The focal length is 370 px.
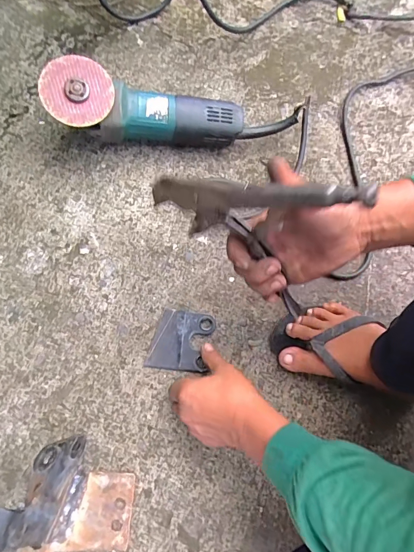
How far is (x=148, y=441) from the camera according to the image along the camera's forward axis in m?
0.50

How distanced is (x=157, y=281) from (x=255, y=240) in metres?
0.22

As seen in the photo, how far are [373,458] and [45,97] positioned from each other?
0.54m

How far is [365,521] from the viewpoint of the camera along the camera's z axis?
294 millimetres

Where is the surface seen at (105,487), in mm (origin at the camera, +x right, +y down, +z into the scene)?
(-129, 268, 474)

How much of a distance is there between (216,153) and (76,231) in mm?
247

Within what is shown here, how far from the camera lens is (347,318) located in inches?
21.08

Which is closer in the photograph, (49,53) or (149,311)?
(149,311)

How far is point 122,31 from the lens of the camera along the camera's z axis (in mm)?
612

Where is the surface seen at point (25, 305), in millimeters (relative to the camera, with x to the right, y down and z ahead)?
(-248, 40, 510)

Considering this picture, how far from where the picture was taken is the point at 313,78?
656mm

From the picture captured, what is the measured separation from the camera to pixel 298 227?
0.36m

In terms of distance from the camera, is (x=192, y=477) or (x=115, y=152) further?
(x=115, y=152)

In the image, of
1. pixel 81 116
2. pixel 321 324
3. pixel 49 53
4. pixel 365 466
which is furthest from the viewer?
pixel 49 53

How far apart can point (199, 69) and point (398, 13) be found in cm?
42.6

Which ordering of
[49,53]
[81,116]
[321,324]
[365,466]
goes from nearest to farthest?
[365,466], [81,116], [321,324], [49,53]

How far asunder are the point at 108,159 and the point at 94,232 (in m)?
0.12

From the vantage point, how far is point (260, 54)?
65.1 cm

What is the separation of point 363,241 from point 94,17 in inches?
22.43

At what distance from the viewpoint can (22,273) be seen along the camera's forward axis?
0.52 metres

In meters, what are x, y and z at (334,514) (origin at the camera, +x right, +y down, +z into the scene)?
(0.107, 0.199, 0.313)

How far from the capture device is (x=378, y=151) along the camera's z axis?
25.35 inches

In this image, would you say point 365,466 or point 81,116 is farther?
point 81,116
